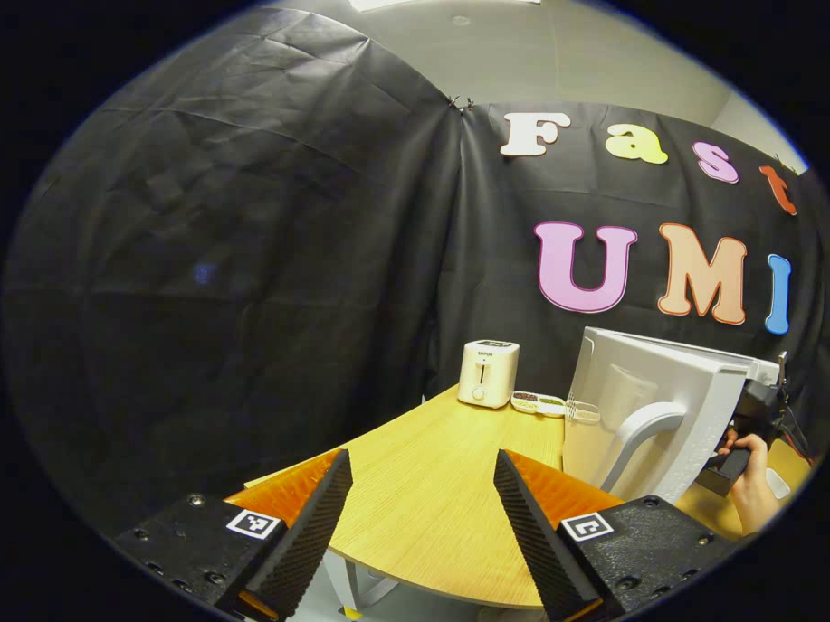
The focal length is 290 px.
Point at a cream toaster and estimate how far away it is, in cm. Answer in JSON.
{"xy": [488, 373], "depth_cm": 64.0}
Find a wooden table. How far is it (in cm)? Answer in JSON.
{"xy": [424, 525], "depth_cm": 23.8}
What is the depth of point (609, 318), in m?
0.703
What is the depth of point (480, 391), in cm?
64.5
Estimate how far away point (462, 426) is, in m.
0.534
